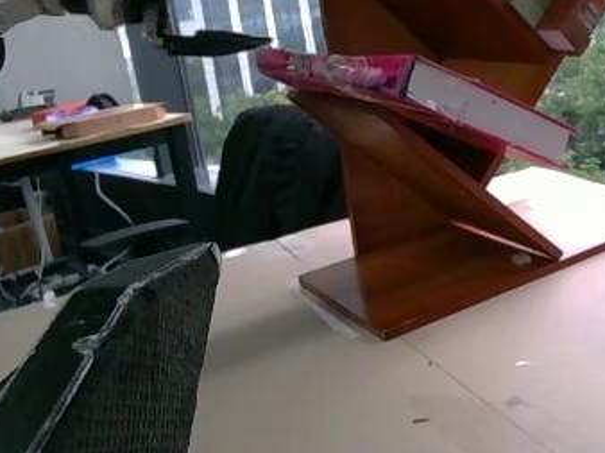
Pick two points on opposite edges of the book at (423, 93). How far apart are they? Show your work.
True size ~ 19.7 cm
Endpoints: (293, 52), (568, 139)
Size in pixels = sqrt((568 - 293)**2 + (139 - 52)**2) = 288 px
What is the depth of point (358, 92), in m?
0.433
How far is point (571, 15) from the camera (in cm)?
47.1
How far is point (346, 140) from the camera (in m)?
0.577
